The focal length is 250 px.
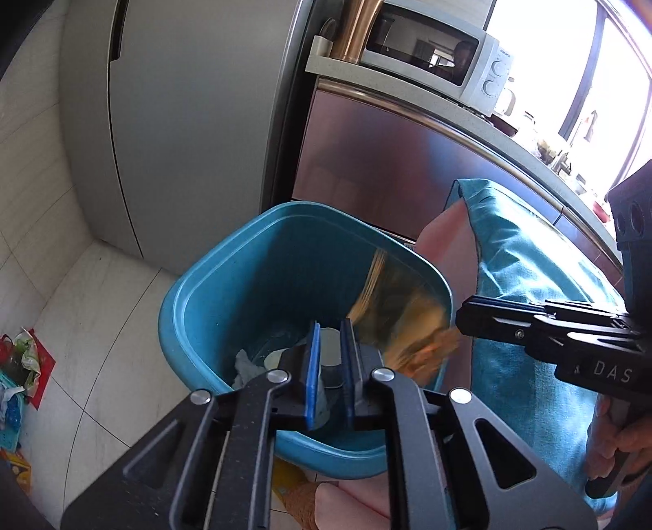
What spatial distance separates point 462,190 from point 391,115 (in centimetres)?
22.2

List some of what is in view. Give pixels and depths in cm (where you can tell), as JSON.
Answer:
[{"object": "blue bin", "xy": [204, 294], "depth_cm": 17.6}, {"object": "brown cabinet", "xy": [387, 163], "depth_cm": 52.0}, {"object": "wrapper", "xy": [399, 310]}, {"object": "microwave", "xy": [432, 53]}, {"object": "grey fridge", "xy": [183, 122], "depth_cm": 41.7}]

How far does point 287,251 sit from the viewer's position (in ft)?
0.841

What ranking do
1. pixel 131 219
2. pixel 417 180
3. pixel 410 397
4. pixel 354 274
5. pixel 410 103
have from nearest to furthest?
pixel 410 397 < pixel 354 274 < pixel 410 103 < pixel 417 180 < pixel 131 219

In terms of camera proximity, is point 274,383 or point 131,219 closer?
point 274,383

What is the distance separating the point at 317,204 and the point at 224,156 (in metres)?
0.362

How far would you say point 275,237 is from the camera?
0.237m

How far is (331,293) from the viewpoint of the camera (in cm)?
28.2

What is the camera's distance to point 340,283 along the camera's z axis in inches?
10.72

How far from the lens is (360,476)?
9.2 centimetres

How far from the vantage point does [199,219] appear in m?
0.613

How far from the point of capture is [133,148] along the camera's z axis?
466mm

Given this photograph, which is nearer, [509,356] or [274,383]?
[274,383]

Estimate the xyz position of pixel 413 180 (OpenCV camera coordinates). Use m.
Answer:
(0.196, -0.191, 0.535)

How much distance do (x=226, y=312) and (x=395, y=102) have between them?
0.483 meters

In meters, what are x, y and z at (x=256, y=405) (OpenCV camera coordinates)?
(-0.021, 0.041, 0.061)

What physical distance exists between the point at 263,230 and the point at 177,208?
0.540m

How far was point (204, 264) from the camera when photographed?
166 mm
